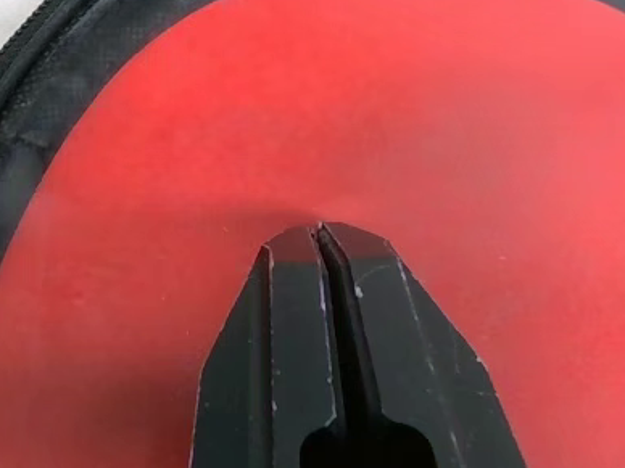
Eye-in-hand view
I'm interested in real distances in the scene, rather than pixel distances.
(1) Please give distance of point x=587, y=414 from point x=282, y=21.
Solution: 85 millimetres
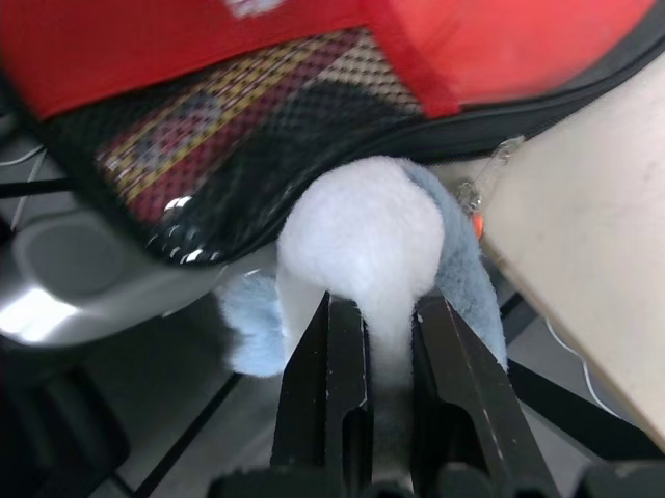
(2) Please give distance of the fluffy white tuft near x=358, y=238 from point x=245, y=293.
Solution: 61 millimetres
